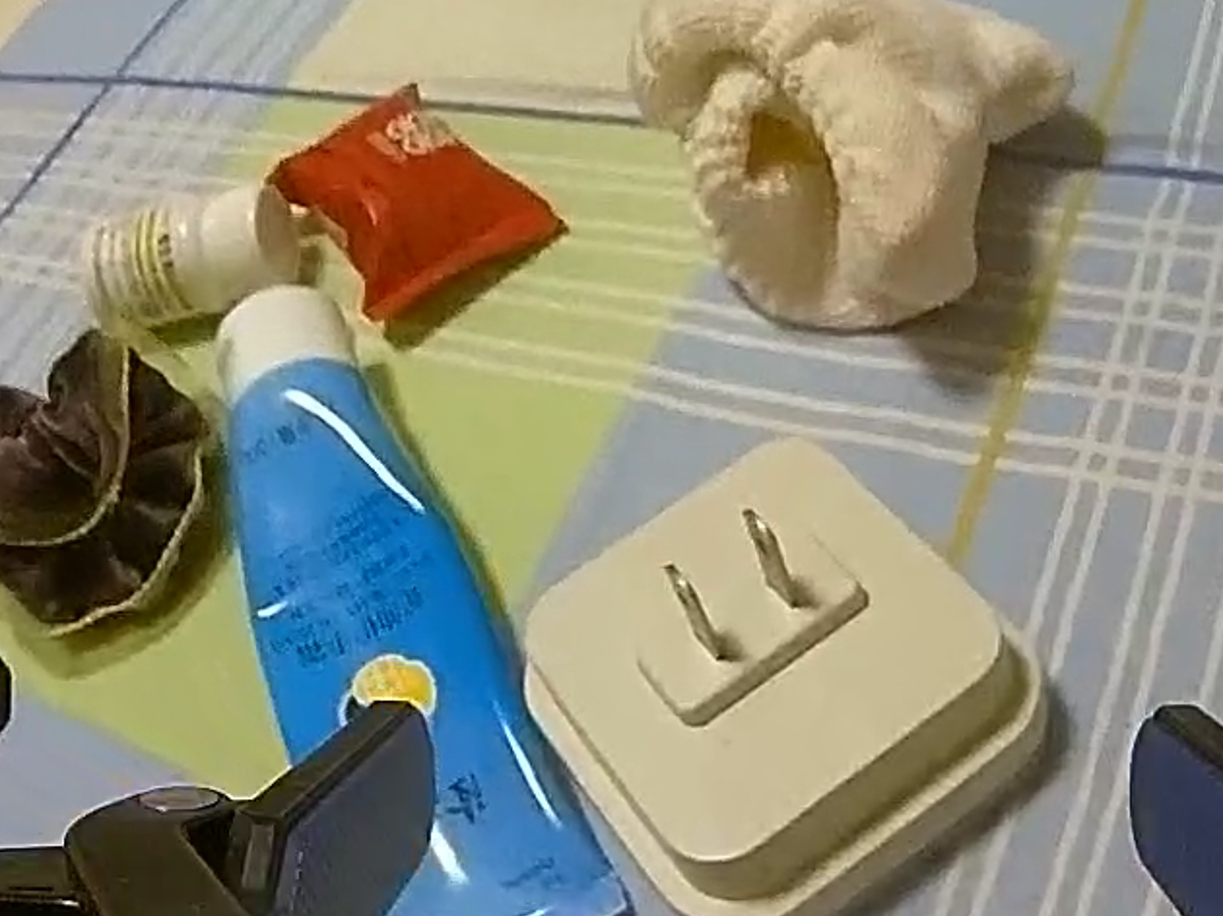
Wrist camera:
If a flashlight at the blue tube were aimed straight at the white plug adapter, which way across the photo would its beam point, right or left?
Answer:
Right.
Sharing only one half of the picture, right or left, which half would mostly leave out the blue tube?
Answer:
Right.
